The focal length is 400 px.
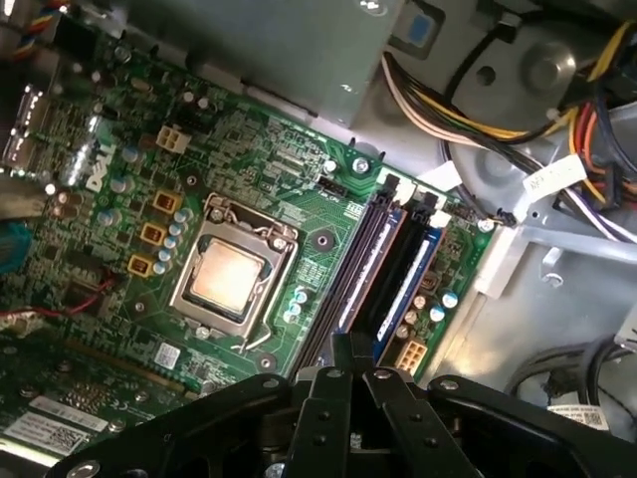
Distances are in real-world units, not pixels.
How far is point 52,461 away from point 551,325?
0.836 ft

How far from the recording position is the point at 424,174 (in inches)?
8.21

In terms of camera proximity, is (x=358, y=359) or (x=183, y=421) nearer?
(x=183, y=421)

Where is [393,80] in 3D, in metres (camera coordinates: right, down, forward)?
(0.035, -0.077, 0.184)

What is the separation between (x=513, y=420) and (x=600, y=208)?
143mm

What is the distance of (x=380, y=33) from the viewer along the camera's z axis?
0.082 metres

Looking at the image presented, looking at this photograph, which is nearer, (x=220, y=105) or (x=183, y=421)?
(x=183, y=421)

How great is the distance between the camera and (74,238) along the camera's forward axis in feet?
0.687

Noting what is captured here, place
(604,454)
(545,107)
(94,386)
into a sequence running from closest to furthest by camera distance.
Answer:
(604,454), (94,386), (545,107)

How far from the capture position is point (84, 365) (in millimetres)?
199

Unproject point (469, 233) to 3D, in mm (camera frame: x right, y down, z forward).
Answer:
(79, -5, 207)

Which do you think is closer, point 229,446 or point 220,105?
point 229,446

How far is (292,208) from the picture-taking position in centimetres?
20.6

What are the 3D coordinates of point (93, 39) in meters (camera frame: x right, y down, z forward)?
(-0.111, -0.100, 0.191)

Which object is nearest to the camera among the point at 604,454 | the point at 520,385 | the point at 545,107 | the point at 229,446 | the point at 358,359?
the point at 604,454

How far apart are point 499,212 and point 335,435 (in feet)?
0.538

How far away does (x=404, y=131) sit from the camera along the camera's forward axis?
20.9cm

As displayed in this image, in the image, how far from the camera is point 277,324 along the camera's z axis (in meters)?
0.214

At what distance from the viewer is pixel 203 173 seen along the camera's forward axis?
204mm

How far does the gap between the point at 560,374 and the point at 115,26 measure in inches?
11.94

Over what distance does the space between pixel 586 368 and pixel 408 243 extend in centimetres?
12.0

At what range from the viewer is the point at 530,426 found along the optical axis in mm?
90

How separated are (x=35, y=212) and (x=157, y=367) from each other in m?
0.105
